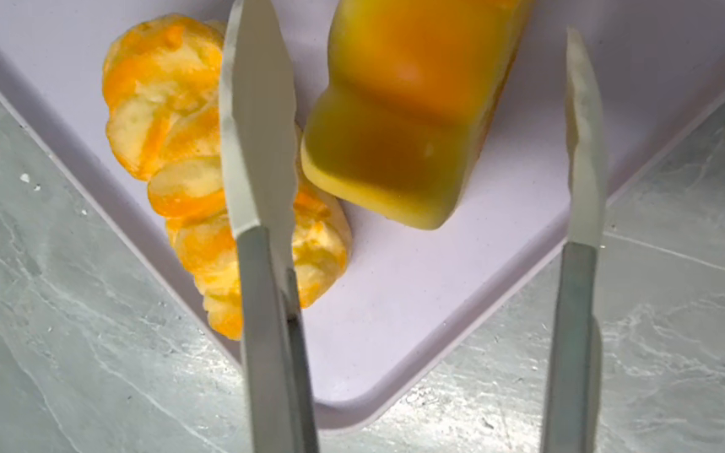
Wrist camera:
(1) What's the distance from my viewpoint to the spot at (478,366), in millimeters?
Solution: 237 mm
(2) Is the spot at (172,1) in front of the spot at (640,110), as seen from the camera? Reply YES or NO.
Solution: NO
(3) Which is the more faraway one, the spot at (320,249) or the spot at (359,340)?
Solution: the spot at (359,340)
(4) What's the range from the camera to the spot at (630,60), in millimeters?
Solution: 209 mm
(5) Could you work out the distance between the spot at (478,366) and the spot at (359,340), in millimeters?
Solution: 52 mm
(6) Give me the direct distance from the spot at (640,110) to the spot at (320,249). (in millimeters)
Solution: 131 mm
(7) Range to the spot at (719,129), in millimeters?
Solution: 206 mm
